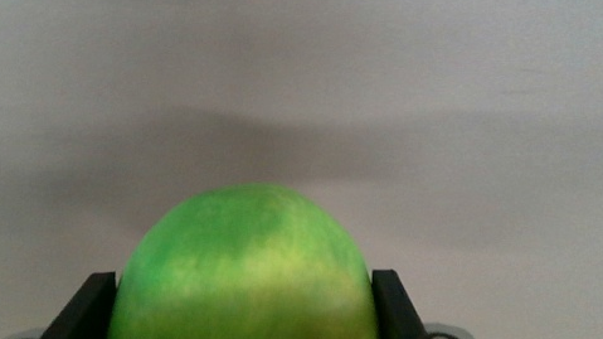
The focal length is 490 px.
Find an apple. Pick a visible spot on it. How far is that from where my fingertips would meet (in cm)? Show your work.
Where the fingertips would meet: pixel (243, 284), depth ≈ 16.4 cm
Apple: pixel (243, 294), depth ≈ 11.8 cm
Ahead = object depth - fingertip depth = 11.8 - 16.4 = -4.6 cm
Right of the fingertips ≈ 0.3 cm
Down from the fingertips ≈ -1.4 cm
Straight-line distance = √(ahead² + right² + down²) = √((-4.6)² + 0.3² + (-1.4)²) = 4.8 cm
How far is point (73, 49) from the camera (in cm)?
23.9
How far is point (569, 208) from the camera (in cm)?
25.5
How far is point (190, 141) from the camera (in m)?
0.254
